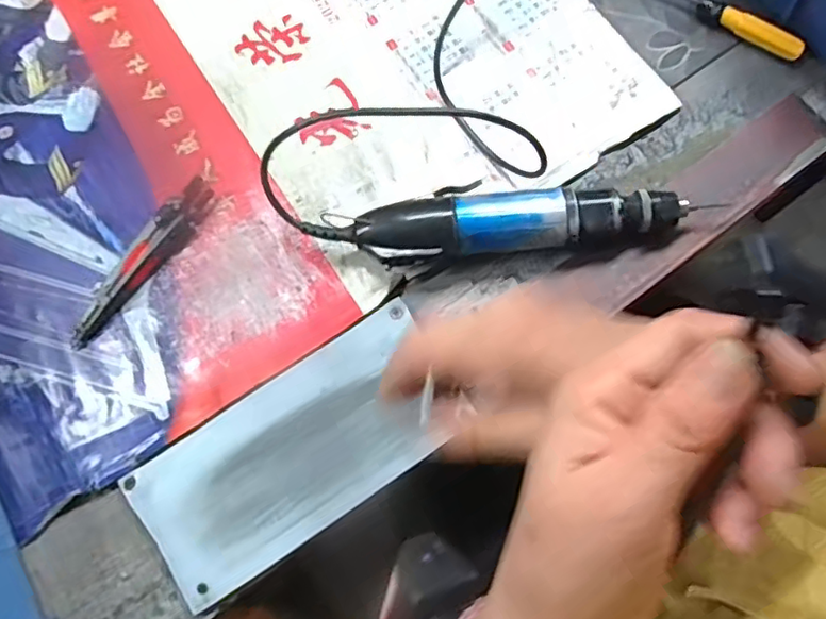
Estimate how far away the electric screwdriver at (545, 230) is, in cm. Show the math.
Edge pixels: (353, 237), (698, 207)
Real span across the view ≈ 22.6 cm
Span in pixels = √((698 − 353)² + (237 − 207)²) = 346 px
Focal length ≈ 650 px
Distance = focal length × real span ÷ span in pixels = 650 × 22.6 ÷ 346 = 42.5 cm
